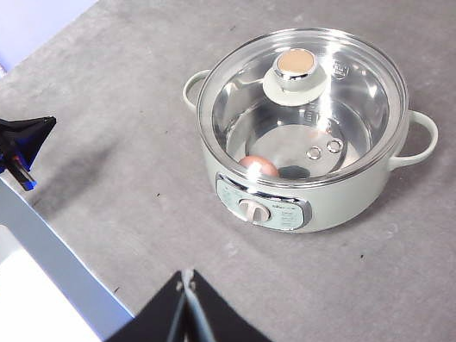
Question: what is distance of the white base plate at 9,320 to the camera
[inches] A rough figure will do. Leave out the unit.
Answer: 22

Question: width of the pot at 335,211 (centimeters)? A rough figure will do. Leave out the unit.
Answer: 25

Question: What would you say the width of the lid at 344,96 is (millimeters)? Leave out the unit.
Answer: 238

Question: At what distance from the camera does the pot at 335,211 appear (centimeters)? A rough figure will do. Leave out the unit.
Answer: 45

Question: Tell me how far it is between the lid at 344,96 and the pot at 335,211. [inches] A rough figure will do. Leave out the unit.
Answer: 7

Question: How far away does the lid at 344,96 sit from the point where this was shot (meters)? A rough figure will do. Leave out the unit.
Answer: 0.52

